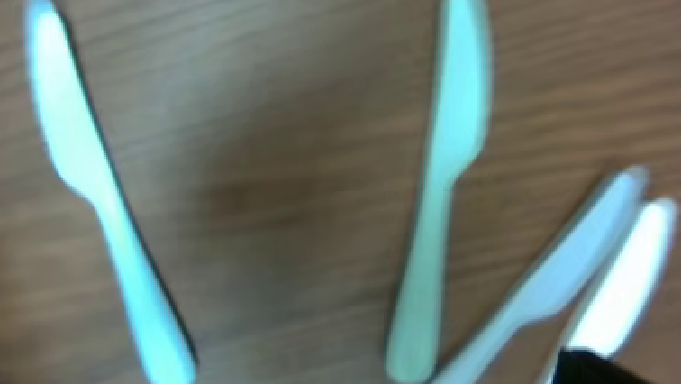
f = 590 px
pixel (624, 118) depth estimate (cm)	28
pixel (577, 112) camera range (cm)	28
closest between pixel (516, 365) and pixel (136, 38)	pixel (136, 38)
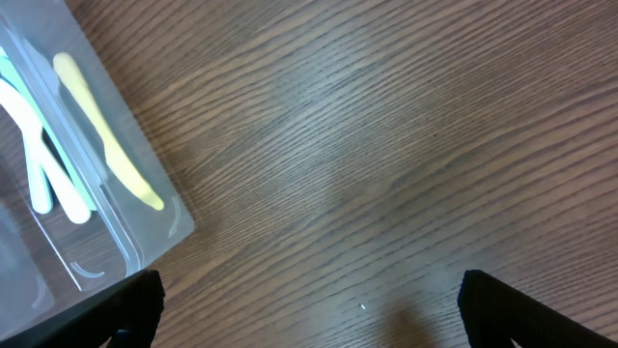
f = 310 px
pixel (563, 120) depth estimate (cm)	23
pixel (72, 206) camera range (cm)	31
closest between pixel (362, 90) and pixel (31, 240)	pixel (362, 90)
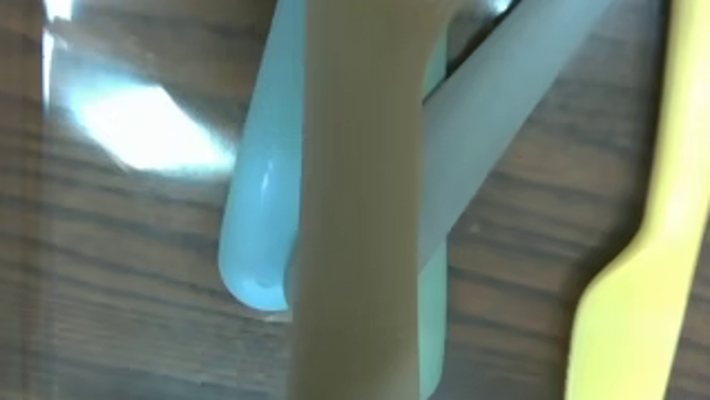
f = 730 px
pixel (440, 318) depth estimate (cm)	16
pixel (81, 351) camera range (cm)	16
